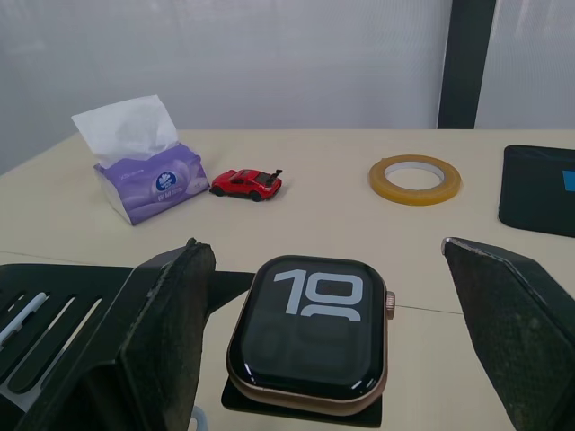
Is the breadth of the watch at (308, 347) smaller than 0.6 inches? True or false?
False.
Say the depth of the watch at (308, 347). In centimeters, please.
7.9 centimeters.
